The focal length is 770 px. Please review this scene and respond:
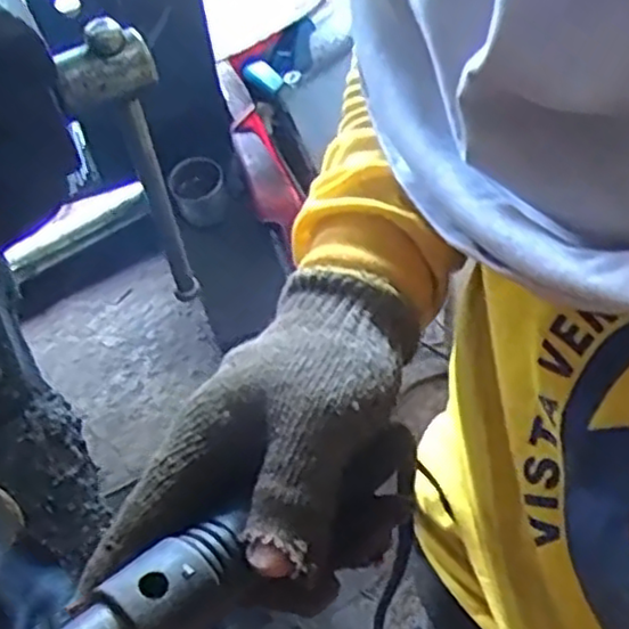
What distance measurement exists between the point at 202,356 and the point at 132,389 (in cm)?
13.9

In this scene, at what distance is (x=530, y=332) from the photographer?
0.903 feet

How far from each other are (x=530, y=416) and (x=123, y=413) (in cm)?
117.2

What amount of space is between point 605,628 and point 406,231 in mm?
173

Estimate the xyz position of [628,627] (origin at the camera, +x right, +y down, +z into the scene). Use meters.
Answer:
(0.108, 0.107, 0.264)

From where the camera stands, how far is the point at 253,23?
4.318 ft

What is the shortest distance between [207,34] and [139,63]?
919 mm

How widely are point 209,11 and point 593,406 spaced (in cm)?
108.0

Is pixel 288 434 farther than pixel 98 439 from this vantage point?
No

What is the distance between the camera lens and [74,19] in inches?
42.10

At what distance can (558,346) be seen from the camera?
25.9cm

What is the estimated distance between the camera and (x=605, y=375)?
0.814 feet

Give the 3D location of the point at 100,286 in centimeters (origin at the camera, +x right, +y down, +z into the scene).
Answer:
(-40.9, -5.3, 148.5)

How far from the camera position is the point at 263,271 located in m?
1.489

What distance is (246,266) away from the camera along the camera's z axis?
1.435 metres

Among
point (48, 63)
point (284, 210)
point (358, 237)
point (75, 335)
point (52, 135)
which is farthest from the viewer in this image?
point (75, 335)

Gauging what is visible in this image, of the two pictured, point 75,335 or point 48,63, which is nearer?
point 48,63

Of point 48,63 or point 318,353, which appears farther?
point 48,63

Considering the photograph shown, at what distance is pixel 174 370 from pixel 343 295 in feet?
3.743

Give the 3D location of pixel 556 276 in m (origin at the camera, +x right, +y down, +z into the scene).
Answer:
(0.062, -0.010, 0.198)

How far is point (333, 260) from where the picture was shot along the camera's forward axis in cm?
32.6

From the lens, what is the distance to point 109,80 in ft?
1.360

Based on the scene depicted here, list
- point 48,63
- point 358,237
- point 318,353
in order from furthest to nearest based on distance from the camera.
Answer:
point 48,63
point 358,237
point 318,353
